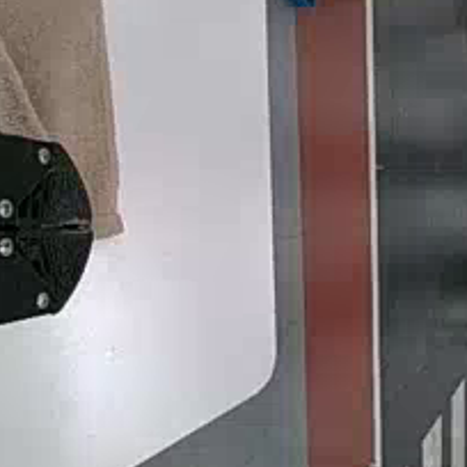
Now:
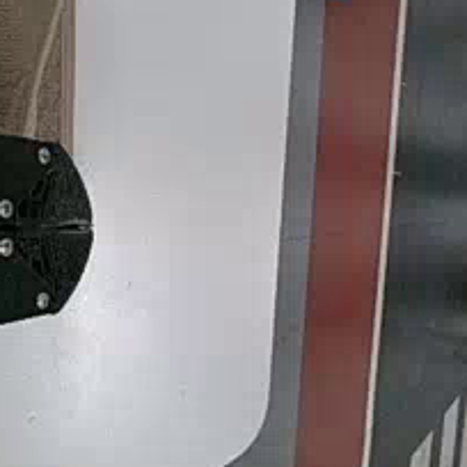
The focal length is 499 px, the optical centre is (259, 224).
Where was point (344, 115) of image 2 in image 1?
[323, 117]
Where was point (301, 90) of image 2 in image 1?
[279, 98]
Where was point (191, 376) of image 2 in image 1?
[210, 327]
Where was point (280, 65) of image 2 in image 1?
[255, 83]
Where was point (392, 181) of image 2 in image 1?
[375, 176]
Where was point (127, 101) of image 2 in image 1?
[147, 123]
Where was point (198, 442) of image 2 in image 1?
[220, 379]
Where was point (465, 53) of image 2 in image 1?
[434, 47]
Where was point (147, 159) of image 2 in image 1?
[165, 163]
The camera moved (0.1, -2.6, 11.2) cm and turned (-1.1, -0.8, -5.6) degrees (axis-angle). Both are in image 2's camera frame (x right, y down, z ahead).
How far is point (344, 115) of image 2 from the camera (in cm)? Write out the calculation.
Match in image 1: (323, 117)
Lens distortion: small
Without the rotation = (323, 117) rotated by (1.1, 0.8, 5.6) degrees = (341, 114)
Disparity in x = 341 − 344 = -3 px, too small to triangulate
Depth ≈ 236.4 cm
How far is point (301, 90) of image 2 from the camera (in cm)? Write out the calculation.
Match in image 1: (279, 98)
Lens distortion: small
Without the rotation = (279, 98) rotated by (1.1, 0.8, 5.6) degrees = (299, 91)
Disparity in x = 299 − 301 = -2 px, too small to triangulate
Depth ≈ 199.9 cm
